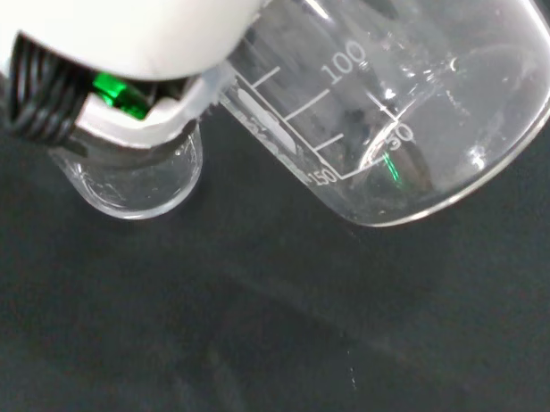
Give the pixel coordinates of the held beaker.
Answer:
(407, 102)

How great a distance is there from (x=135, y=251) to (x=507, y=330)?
0.182 meters

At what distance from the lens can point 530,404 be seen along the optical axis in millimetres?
251

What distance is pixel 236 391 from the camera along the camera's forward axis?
0.242 meters

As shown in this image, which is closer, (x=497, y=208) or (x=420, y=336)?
(x=420, y=336)

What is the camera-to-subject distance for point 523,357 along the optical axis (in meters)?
0.258

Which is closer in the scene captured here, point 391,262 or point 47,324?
point 47,324

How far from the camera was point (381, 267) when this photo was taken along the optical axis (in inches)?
10.58

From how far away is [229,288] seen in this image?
259 millimetres

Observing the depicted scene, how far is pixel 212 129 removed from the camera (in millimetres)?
288

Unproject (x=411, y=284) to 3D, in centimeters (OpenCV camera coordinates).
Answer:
(6.6, 3.9, 26.7)

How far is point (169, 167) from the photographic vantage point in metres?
0.270

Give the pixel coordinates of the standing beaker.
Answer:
(135, 178)

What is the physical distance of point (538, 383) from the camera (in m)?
0.255

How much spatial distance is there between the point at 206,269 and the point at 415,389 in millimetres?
111

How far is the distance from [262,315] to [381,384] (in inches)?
2.45

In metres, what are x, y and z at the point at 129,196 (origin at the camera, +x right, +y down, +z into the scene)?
(-0.071, -0.005, 0.265)

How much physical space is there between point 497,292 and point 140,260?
0.571 feet
